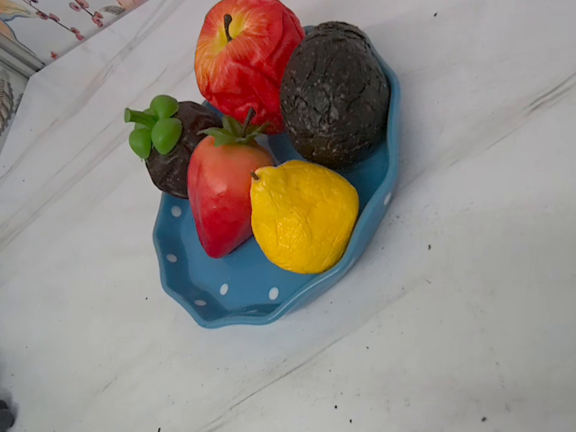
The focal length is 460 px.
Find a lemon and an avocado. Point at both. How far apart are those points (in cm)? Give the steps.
Lemon: pixel (301, 197), depth ≈ 22.3 cm
Avocado: pixel (333, 84), depth ≈ 22.1 cm
Gap in the image plane ≈ 5.3 cm
Depth gap = 22.3 − 22.1 = 0.2 cm
Distance = √(gap in the image plane² + depth gap²) = √(5.3² + 0.2²) = 5.3 cm
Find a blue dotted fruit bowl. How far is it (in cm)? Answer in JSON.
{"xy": [237, 288], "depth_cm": 29.3}
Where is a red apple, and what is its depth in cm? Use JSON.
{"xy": [251, 33], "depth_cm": 26.1}
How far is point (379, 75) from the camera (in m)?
0.239
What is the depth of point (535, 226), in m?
0.207
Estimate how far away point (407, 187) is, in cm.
25.3
